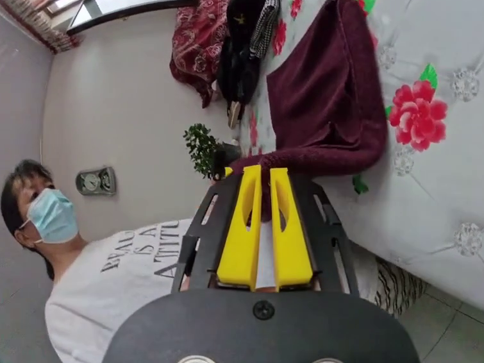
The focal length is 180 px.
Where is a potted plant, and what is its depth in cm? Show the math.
Position in the image: (210, 157)
Opposite edges: (195, 171), (216, 139)
Size in the image = √((216 − 195)² + (171 − 139)²) = 38 px
Physical size ≈ 30.0 cm
Depth = focal length × physical size ÷ size in the image = 180 × 30.0 ÷ 38 = 142.1 cm
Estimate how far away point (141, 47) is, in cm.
152.3
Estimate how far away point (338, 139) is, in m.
0.28
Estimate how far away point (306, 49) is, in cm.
31.3
